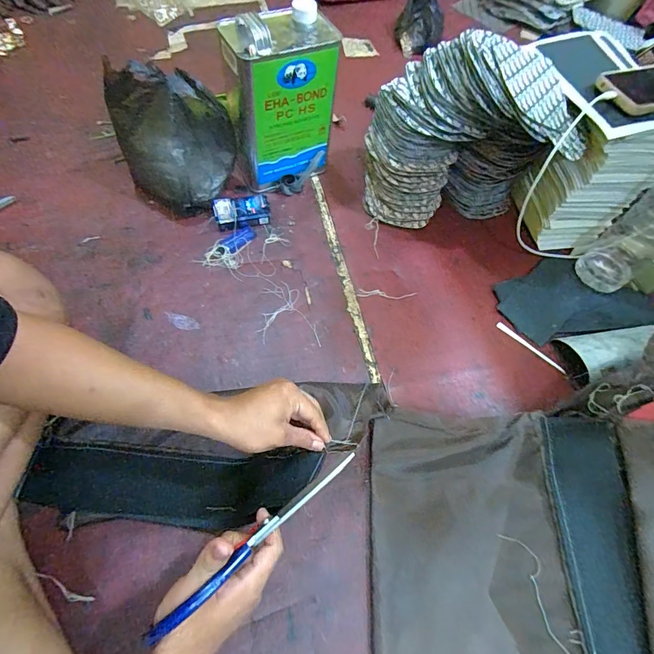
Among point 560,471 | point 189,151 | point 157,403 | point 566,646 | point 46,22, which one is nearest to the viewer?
point 157,403

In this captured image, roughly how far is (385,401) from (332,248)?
1.007 ft

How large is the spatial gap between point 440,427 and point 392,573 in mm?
194

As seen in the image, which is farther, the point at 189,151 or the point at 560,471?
the point at 189,151

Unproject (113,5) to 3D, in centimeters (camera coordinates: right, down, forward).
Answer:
(-61.0, -91.8, 113.1)

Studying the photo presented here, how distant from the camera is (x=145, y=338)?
612 millimetres

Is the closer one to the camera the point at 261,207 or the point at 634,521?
the point at 634,521

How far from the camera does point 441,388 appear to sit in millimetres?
601

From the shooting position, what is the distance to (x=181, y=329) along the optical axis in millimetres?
619

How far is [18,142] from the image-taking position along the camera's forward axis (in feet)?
2.741

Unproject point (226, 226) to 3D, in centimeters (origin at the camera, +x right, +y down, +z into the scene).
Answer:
(-18.2, -18.2, 71.5)

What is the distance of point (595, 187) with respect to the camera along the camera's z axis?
0.642 metres

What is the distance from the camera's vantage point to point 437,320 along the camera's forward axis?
2.195 feet

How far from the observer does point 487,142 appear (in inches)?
25.39

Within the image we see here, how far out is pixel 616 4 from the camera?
4.197ft

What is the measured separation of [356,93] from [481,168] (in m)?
0.449

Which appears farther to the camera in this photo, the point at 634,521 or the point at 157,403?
the point at 634,521

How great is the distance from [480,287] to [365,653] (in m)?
0.565

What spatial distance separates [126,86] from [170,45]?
55.4 cm

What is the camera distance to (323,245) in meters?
0.726

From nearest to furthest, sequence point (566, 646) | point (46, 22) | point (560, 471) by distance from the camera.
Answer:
point (566, 646) → point (560, 471) → point (46, 22)

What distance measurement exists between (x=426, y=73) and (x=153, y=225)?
0.532 metres

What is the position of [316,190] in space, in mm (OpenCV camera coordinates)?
(-21, -274, 795)
